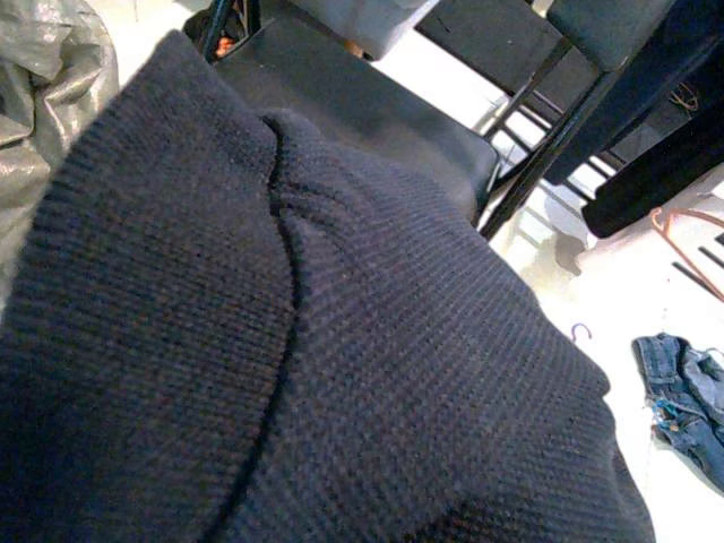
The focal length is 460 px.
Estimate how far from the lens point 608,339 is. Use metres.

Around 1.260 metres.

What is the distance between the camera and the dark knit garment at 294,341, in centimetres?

That's 6.2 centimetres.

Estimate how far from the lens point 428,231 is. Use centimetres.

8.3 centimetres, roughly.

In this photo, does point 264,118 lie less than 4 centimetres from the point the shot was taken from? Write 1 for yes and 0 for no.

0

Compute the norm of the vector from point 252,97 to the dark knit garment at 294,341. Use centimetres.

Close to 57.7 centimetres.

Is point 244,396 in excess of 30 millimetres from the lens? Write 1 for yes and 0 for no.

1

